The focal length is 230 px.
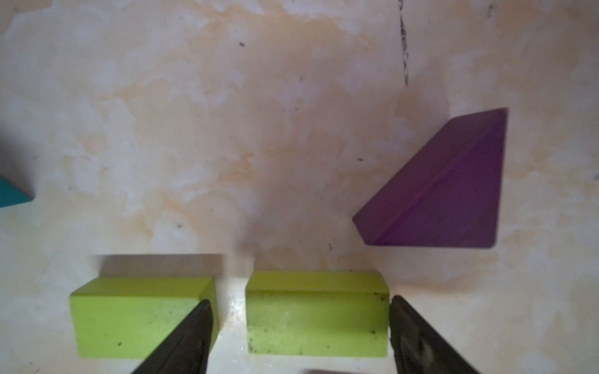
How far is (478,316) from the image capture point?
0.363ft

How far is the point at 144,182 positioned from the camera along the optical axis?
107 mm

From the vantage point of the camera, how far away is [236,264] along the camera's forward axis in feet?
0.364

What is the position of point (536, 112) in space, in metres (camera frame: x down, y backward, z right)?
(-0.029, -0.096, 0.098)

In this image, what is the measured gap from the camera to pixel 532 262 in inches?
4.17

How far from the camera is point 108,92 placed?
0.102 metres

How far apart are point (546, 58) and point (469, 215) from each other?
7.5cm

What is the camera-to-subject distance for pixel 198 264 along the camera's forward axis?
0.366 ft

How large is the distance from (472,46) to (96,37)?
15.8 centimetres

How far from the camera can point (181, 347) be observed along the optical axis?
0.247ft

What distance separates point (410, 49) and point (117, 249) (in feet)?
0.518

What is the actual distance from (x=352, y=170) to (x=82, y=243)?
5.30 inches

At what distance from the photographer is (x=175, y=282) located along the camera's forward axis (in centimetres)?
10.8

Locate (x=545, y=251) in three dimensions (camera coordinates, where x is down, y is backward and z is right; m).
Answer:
(0.027, -0.105, 0.110)

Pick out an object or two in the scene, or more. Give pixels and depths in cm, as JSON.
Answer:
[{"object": "purple wedge", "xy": [443, 195], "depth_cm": 7.5}, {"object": "lime block", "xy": [317, 320], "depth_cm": 9.7}]
